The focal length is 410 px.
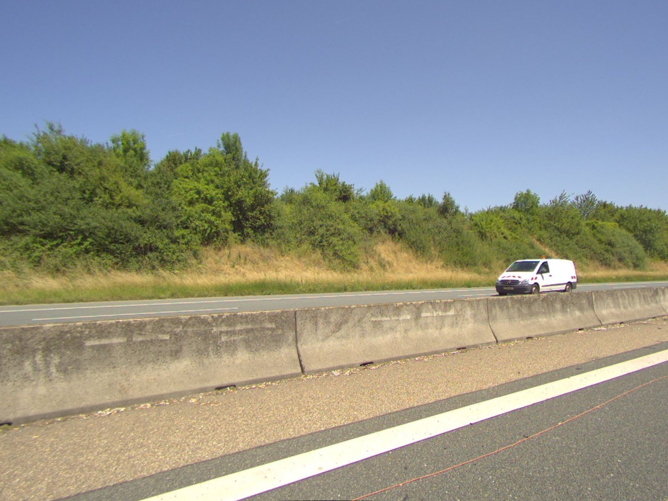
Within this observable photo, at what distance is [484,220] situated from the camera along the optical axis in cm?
4793

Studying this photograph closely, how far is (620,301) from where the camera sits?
35.3 feet

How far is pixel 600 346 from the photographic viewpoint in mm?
6920

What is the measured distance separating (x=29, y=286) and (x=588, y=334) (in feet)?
67.1

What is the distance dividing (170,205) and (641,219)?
247 feet

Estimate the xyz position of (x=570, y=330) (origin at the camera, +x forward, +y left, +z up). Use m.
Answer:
(8.44, -4.84, -1.58)

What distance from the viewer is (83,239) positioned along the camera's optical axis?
21.9 metres

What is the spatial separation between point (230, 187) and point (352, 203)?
11705 mm

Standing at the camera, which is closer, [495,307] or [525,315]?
[495,307]

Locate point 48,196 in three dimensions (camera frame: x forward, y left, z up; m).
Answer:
(22.01, 15.36, 2.79)

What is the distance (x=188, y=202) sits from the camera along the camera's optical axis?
28466mm

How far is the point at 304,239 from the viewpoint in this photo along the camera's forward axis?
109 feet

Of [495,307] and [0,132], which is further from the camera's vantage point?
[0,132]

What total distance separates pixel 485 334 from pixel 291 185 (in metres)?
35.2

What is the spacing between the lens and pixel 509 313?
314 inches

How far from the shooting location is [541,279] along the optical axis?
2114 cm

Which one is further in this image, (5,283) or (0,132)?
(0,132)

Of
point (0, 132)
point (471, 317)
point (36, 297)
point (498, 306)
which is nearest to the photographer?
point (471, 317)

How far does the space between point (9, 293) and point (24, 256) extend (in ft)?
14.9

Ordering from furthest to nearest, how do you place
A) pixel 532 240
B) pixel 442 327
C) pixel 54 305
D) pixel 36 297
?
pixel 532 240, pixel 36 297, pixel 54 305, pixel 442 327

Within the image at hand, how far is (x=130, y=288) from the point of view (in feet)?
62.9

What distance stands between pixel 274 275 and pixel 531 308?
17588 mm

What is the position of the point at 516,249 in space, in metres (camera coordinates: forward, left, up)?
(44.15, -19.55, 0.09)
